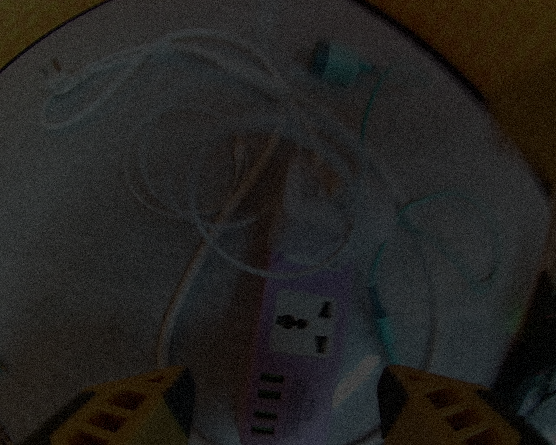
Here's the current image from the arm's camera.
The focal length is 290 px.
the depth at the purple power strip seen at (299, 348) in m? 0.144 metres.
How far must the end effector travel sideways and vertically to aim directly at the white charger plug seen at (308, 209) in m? 0.019 metres to the right, 0.038 metres up.
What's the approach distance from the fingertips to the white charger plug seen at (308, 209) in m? 0.044 metres.
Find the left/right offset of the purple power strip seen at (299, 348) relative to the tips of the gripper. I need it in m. 0.018 metres to the right.
